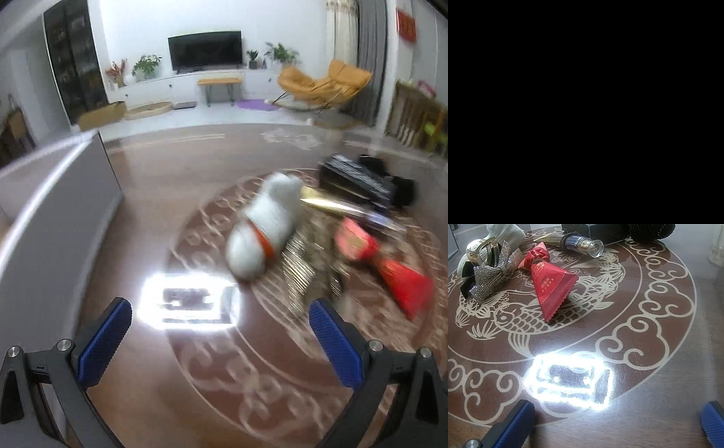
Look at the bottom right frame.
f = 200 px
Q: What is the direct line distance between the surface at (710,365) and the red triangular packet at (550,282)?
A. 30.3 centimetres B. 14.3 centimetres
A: B
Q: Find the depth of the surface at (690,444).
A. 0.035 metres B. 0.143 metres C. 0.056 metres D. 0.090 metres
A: D
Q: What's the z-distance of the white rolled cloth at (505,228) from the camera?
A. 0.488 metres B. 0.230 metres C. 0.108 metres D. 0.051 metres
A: B
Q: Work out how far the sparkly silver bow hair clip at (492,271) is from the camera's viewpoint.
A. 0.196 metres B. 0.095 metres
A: A
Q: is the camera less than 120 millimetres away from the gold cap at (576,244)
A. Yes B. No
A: B
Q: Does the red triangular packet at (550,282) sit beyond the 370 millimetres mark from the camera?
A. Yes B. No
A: B
